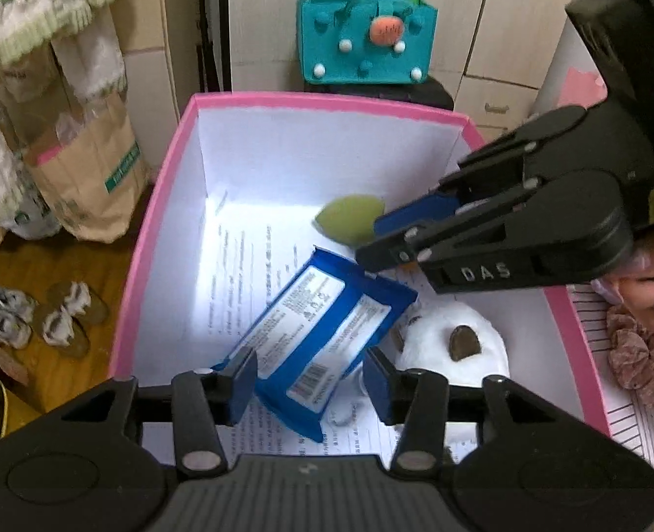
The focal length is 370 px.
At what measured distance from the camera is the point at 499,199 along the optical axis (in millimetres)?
133

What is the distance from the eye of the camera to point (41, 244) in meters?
0.992

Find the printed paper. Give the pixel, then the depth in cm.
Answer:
(238, 270), 26.1 cm

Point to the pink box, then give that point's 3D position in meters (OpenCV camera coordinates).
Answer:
[145, 261], at (-0.076, -0.002, 0.141)

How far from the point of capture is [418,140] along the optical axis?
25.4 centimetres

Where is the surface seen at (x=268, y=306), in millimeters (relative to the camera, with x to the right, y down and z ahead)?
(-38, 26, 235)

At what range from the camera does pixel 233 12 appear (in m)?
0.683

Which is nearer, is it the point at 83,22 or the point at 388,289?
the point at 388,289

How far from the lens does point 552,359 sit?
0.157 m

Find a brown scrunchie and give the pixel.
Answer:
(640,359)

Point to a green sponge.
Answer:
(348, 218)

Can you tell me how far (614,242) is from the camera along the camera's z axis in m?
0.085

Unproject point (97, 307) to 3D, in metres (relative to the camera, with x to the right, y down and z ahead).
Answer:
(-0.639, 0.115, 0.874)

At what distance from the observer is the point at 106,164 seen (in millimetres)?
755

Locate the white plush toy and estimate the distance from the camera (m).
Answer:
[453,349], 0.164 m

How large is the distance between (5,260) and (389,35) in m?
1.381

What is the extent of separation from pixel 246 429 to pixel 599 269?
0.634ft

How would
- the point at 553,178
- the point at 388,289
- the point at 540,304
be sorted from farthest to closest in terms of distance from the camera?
the point at 388,289 → the point at 540,304 → the point at 553,178

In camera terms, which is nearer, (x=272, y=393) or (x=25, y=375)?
(x=272, y=393)

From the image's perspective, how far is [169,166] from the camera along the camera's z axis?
0.557 feet

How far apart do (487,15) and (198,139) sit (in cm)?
97.6

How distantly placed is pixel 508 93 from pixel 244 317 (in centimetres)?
117.6
